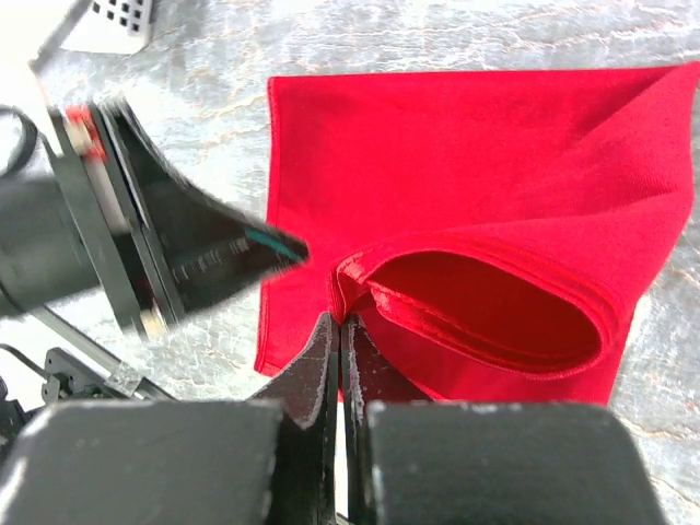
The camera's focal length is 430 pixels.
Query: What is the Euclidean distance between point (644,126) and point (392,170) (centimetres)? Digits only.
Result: 13.9
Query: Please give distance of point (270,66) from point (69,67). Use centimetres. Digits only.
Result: 25.1
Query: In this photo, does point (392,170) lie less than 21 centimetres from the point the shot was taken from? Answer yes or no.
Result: no
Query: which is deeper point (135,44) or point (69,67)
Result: point (69,67)
